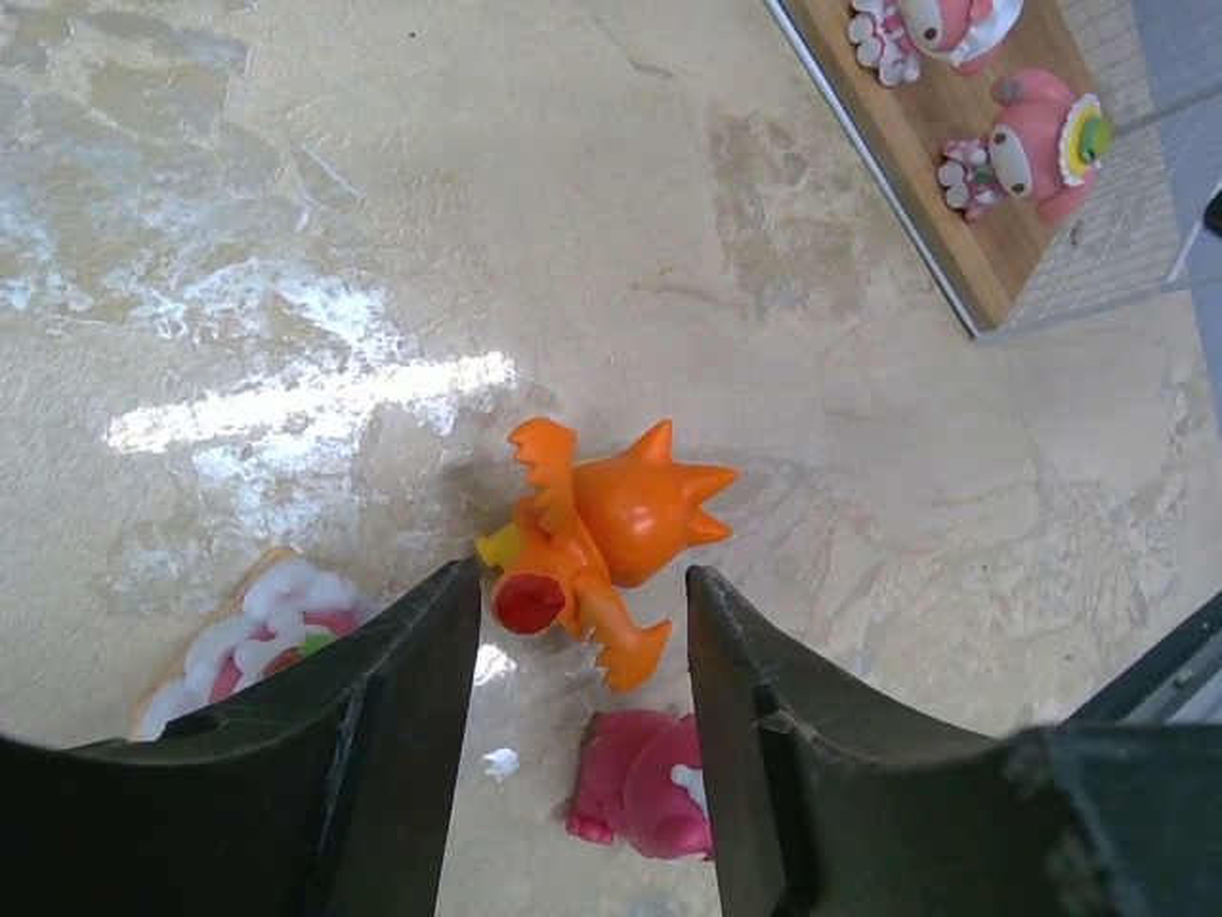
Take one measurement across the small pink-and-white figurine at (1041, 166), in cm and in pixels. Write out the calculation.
True span: about 4.7 cm
Edges: (991, 126), (1083, 201)
Apparent span = sqrt((1083 - 991)^2 + (201 - 126)^2) = 119 px
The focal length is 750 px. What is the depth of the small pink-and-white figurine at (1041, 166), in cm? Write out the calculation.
Depth = focal length * true span / apparent span = 750 * 4.7 / 119 = 29.6 cm
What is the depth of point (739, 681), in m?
0.090
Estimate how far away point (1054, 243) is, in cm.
36.7
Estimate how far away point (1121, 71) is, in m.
0.404
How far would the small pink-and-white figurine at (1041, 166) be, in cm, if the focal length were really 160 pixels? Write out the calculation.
Depth = focal length * true span / apparent span = 160 * 4.7 / 119 = 6.3 cm
